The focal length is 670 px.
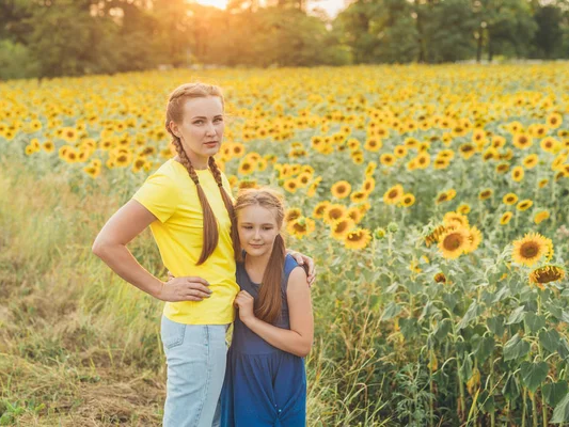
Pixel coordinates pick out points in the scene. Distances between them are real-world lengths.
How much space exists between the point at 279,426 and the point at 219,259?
58 cm

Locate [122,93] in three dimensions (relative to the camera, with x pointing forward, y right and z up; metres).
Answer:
(14.16, -3.44, 2.54)

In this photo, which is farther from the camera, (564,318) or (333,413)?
(333,413)

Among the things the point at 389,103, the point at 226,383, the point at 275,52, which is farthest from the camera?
the point at 275,52

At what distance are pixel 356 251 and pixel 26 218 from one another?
3.03 metres

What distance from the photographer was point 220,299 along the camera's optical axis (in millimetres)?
2121

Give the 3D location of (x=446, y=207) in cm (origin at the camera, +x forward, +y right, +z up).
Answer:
(527, 128, 5)

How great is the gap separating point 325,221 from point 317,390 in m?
1.02

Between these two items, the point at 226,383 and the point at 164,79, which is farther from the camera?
the point at 164,79

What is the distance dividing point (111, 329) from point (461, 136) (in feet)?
12.7

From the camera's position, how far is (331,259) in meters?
3.58

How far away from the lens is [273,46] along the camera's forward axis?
37.1 m

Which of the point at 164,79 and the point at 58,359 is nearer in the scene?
the point at 58,359

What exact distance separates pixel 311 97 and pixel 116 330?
8.08 m

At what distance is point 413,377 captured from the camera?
118 inches

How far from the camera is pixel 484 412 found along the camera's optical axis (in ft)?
9.02

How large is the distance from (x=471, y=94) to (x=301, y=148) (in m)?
6.55

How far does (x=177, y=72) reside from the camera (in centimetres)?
2805

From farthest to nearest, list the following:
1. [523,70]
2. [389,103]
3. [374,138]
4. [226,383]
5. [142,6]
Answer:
[142,6], [523,70], [389,103], [374,138], [226,383]

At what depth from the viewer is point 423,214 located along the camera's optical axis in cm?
550

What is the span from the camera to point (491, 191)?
15.7 feet

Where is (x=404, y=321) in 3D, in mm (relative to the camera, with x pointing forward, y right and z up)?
(2879, 515, -467)

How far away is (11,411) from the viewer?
2.81 meters
